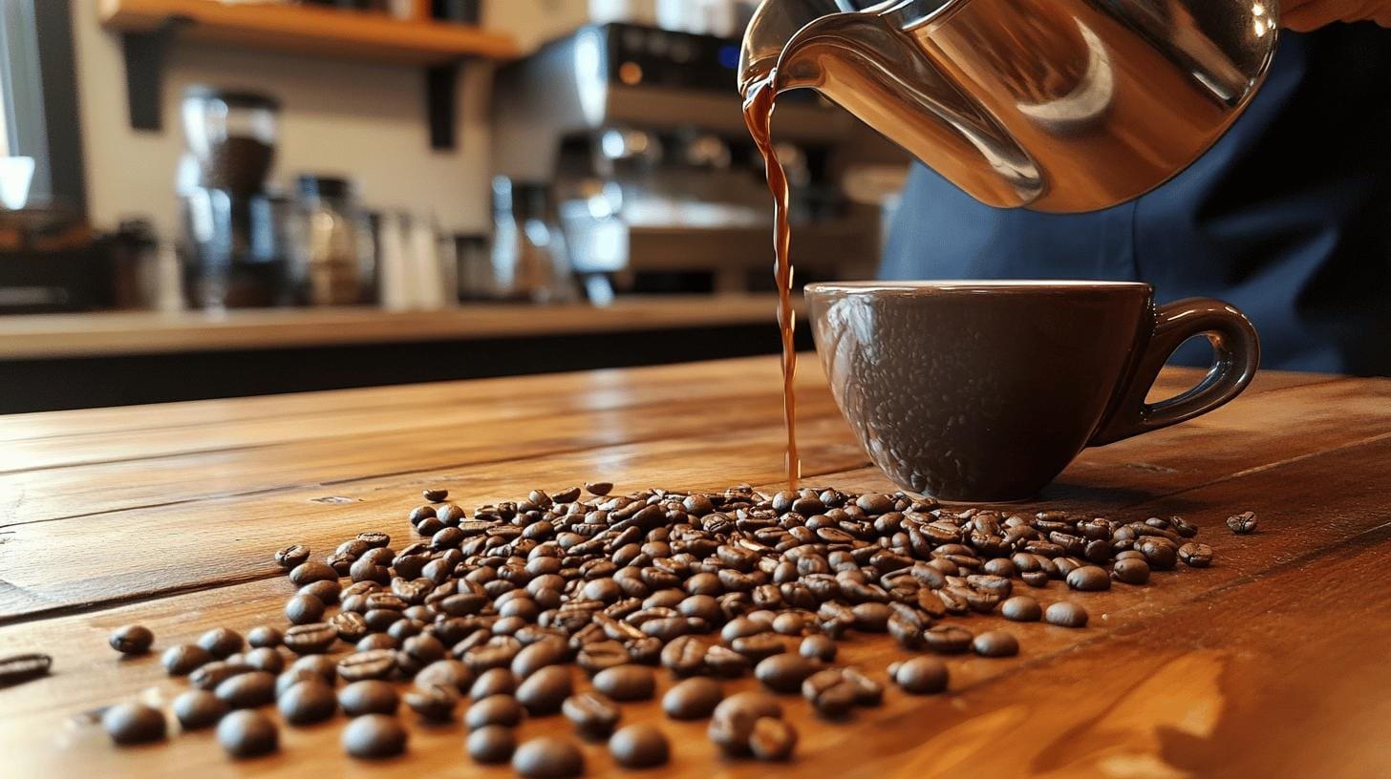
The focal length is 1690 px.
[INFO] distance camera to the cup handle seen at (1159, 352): 0.485 meters.
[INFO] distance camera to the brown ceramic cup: 0.466 meters.
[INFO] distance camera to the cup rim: 0.476 meters.
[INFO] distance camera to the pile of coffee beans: 0.386 meters.
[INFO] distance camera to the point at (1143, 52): 0.483 meters.
